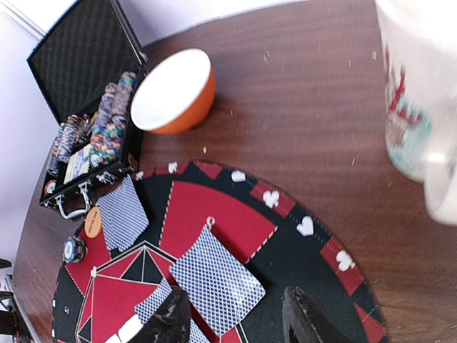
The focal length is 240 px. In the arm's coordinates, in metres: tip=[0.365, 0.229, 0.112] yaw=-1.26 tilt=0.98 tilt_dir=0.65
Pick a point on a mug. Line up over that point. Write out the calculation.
Mug: at (418, 28)
Spot straight below the gripper: (292, 291)
Error right in the image ≈ 0.098 m
Error up in the image ≈ 0.080 m
Image right, in the arm's axes = (cos(yaw), sin(yaw)) = (cos(-1.26), sin(-1.26)) = (0.306, -0.952)
Image up, in the arm's axes = (-sin(yaw), cos(yaw)) = (0.952, 0.306)
Move = error right × image right + error up × image up = 0.098 × (0.306, -0.952) + 0.080 × (0.952, 0.306) = (0.106, -0.069) m
Goal = tip + move = (0.365, 0.229) + (0.106, -0.069) = (0.471, 0.160) m
Distance to move = √(0.106² + (-0.069)²) = 0.126 m
Lined up before moving (within 0.02 m)? 0.126 ≥ 0.02, so no
